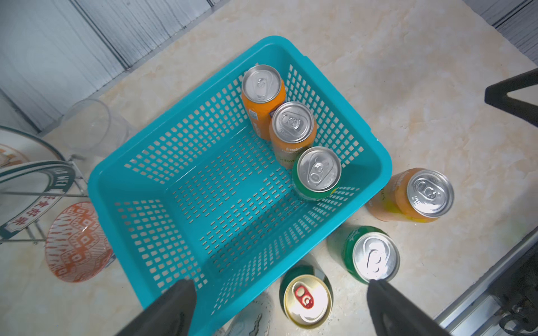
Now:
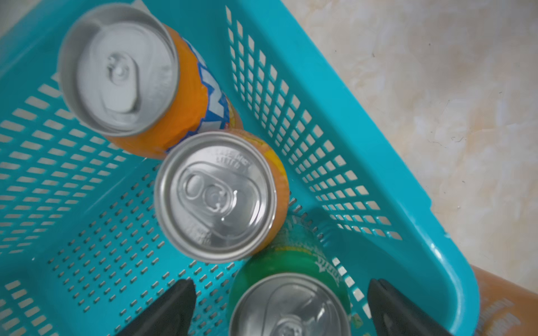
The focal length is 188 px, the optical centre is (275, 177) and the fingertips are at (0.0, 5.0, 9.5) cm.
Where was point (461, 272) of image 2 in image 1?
[383, 154]
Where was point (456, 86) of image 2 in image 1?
[400, 100]
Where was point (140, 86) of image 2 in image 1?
[268, 88]
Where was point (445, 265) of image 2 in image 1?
[377, 151]
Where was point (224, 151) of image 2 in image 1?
[295, 108]
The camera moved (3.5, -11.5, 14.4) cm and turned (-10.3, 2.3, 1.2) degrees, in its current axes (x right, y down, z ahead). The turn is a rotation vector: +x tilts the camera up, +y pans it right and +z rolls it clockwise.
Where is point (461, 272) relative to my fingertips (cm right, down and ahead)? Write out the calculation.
Match in image 1: (383, 154)
Lens distortion: small, but non-square pixels can throw off triangulation
Estimated depth ≈ 9.0 cm
Right of the camera ≈ 8.9 cm
Down from the camera ≈ 4.2 cm
From the fingertips = (right, down, depth) - fingertips = (8.9, 4.2, 9.0) - (0.0, 5.0, 9.5) = (8.9, -0.8, -0.5) cm
Between the fingers? no
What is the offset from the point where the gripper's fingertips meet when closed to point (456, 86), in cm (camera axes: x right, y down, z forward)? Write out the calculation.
Match in image 1: (400, 100)
Lens distortion: small
Corrected for the turn = (400, 100) rotated by (10.3, -2.3, -1.2) degrees = (399, 57)
Disparity in x = 399 - 456 = -57 px
Pixels from centre = 399 - 275 = 124 px
Depth = (focal length × move right - pixels from centre × move ahead) / disparity = (188 × 3.5 - 124 × 14.4) / (-57) = (658 - 1785.6) / (-57) = -1127.6 / (-57) = 19.8 cm
Right of the camera ≈ 19.0 cm
Down from the camera ≈ -9.1 cm
From the fingertips = (right, down, depth) - fingertips = (19.0, -9.1, 19.8) - (0.0, 5.0, 9.5) = (19.0, -14.1, 10.3) cm
Between the fingers? no
